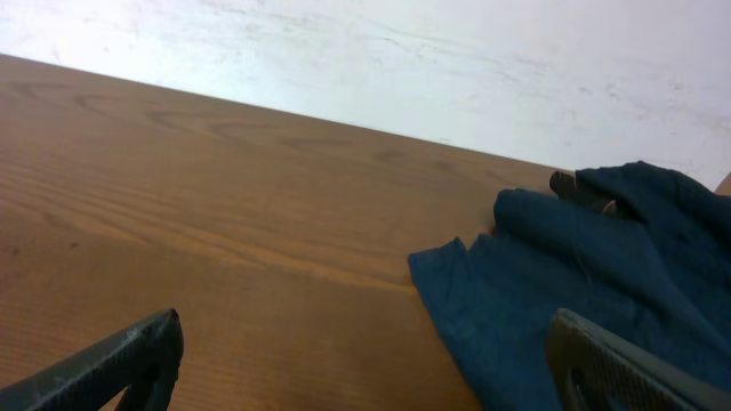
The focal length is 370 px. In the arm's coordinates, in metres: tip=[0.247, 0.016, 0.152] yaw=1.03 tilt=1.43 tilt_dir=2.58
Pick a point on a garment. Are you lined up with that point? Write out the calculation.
Garment: pixel (635, 272)
Spot straight below the gripper: below the picture
Gap right in the picture ≈ 0.243 m
Gap up in the picture ≈ 0.166 m
Picture right, in the arm's axes = (cos(yaw), sin(yaw)) = (cos(1.03), sin(1.03)) = (0.515, 0.857)
Picture up, in the arm's axes = (-sin(yaw), cos(yaw)) = (-0.857, 0.515)
Move = gap right * picture right + gap up * picture up = 0.243 * (0.515, 0.857) + 0.166 * (-0.857, 0.515) = (-0.017, 0.294) m
New position = tip + move = (0.247, 0.016) + (-0.017, 0.294) = (0.230, 0.310) m
Distance to move = sqrt((-0.017)^2 + 0.294^2) = 0.294 m
Lined up (within 0.02 m)? 0.294 >= 0.02, so no
